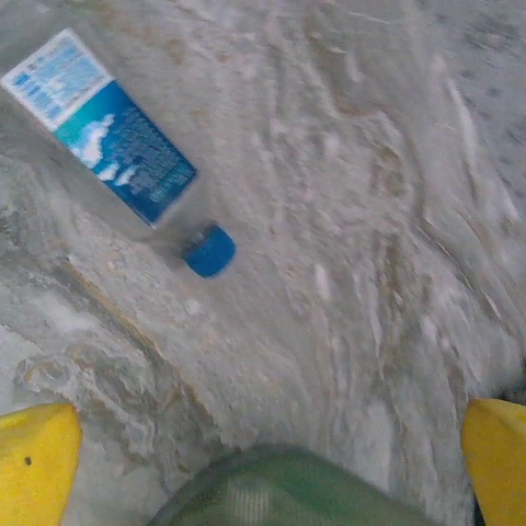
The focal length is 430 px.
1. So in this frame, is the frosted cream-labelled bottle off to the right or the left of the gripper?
left
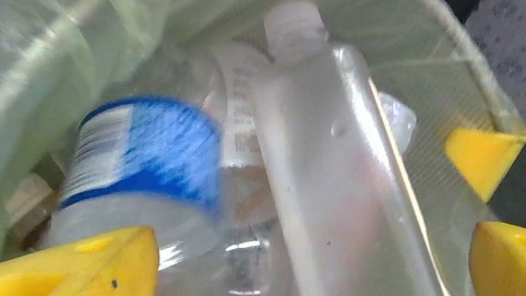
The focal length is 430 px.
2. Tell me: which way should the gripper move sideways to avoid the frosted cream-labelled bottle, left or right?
left
